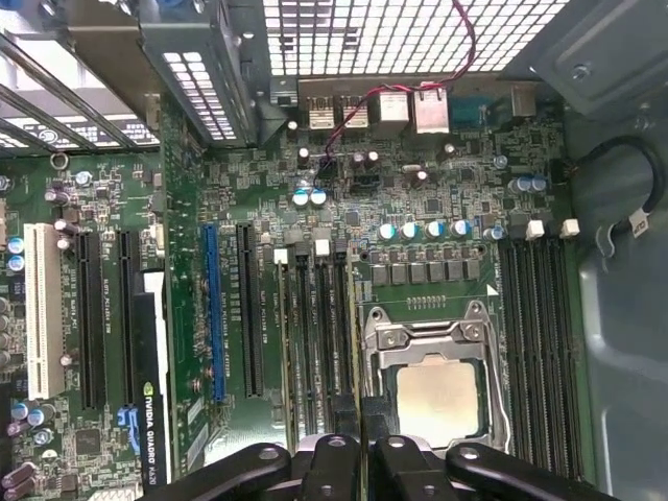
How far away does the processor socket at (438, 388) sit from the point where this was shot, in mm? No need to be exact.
219

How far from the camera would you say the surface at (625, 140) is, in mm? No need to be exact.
189

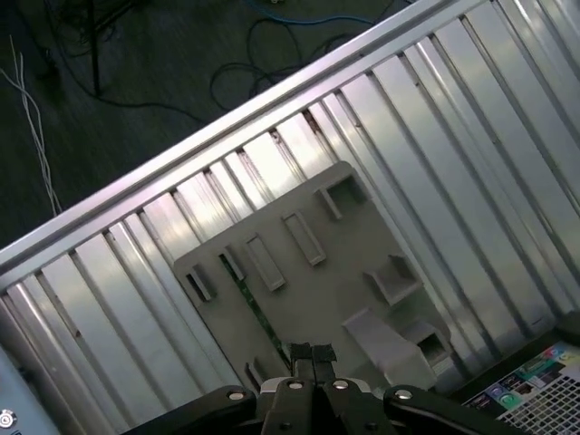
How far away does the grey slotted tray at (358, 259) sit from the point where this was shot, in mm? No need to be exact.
365

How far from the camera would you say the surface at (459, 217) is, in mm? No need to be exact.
378

